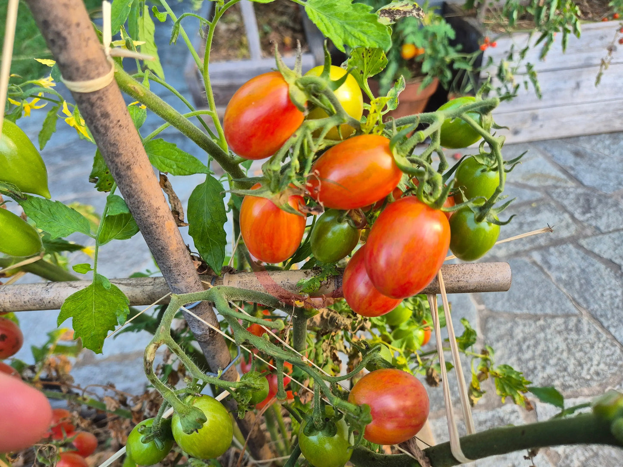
teleop here, will the mottled red tomato located at (406, 247) fit between the pads at 0.058 metres open? Yes or no? yes
Looking at the tomato leaf located at (208, 222), how wide is it, in m? A rough figure will do. Number only. 0.02
Does the width of the cluster of tomatoes located at (354, 194) exceed 0.3 metres? Yes or no? no
What's the biggest dimension of the tomato leaf located at (208, 222), in m? A rough figure will do. Number only. 0.06
need distance the cluster of tomatoes located at (354, 194) to the mottled red tomato located at (406, 247)
[m] A rough figure will do. Number only. 0.03
Would a 0.07 metres slot accommodate the green unripe tomato located at (344, 99) widthwise? Yes or no? yes
